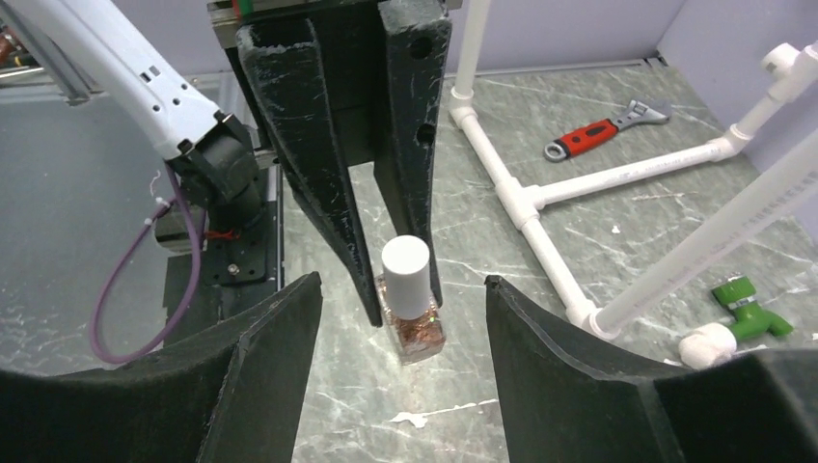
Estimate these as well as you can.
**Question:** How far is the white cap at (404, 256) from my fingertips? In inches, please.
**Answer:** 0.4 inches

